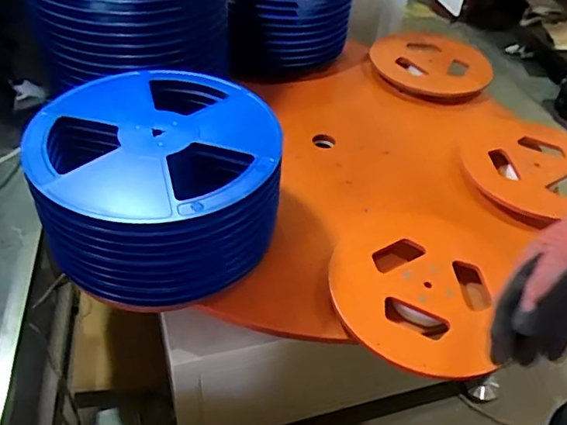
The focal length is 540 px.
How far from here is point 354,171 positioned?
0.997 m

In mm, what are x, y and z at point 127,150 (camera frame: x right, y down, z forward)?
(-193, -76, 666)

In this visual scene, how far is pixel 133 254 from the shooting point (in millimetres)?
624

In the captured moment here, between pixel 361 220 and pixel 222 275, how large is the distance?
0.259 m

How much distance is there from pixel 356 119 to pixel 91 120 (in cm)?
57.2

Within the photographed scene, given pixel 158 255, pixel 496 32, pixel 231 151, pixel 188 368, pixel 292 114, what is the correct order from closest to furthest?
pixel 158 255, pixel 231 151, pixel 188 368, pixel 292 114, pixel 496 32

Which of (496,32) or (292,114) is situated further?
(496,32)

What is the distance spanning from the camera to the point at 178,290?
67.6cm

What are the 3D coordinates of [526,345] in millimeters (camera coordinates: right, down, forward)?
(191, 105, 424)

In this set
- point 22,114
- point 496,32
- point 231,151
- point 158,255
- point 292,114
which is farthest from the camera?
point 496,32

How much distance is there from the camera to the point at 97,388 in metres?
1.128

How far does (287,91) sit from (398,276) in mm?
539

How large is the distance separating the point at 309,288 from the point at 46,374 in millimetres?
582

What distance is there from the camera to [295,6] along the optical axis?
1059mm

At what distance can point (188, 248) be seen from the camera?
2.063 feet

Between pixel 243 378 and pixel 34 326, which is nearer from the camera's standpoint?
pixel 243 378

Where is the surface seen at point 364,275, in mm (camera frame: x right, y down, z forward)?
(113, 89, 756)

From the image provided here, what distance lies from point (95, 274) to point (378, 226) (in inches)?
16.53

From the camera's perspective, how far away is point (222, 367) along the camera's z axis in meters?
0.824

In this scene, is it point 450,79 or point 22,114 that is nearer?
point 450,79

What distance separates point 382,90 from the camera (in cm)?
118.1

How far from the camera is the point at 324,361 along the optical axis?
91.2cm

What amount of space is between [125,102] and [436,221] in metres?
0.507
